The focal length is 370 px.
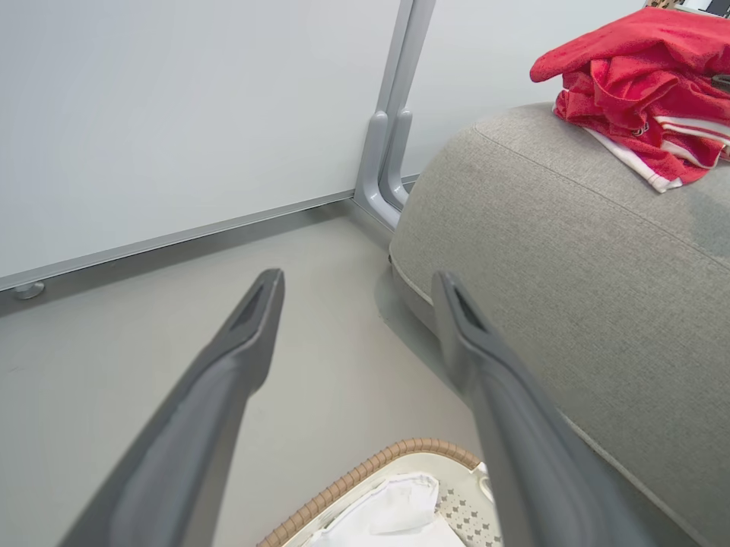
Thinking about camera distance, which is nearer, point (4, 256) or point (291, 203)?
point (4, 256)

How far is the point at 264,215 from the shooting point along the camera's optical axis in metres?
0.598

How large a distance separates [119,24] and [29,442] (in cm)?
40.8

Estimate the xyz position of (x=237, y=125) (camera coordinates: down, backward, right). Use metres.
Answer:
(-0.191, -0.465, -0.164)

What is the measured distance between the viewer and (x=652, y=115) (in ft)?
1.153

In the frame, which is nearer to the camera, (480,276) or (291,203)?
(480,276)

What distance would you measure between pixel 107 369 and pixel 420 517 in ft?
1.189

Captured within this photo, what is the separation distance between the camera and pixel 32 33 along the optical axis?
0.280 metres

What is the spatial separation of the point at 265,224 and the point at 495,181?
1.394 feet

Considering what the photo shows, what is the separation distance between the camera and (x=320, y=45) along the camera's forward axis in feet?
1.543

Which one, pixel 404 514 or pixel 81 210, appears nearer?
pixel 404 514

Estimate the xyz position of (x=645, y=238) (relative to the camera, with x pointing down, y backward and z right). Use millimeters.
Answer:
(-29, -316, 234)

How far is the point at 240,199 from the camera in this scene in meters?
0.544

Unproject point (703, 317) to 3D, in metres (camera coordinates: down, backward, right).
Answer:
(0.034, -0.293, 0.262)

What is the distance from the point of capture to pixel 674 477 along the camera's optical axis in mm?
325

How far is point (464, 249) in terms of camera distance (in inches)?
16.41

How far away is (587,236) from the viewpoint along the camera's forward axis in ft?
1.106

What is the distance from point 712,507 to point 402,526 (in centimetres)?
25.7

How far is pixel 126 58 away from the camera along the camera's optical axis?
0.338m

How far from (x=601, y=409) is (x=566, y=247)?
0.156 metres

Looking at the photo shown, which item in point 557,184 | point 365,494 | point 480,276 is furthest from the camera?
point 480,276

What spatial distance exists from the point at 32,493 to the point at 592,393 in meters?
0.519

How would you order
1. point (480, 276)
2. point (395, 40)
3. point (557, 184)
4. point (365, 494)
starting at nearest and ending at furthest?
point (365, 494) < point (557, 184) < point (480, 276) < point (395, 40)
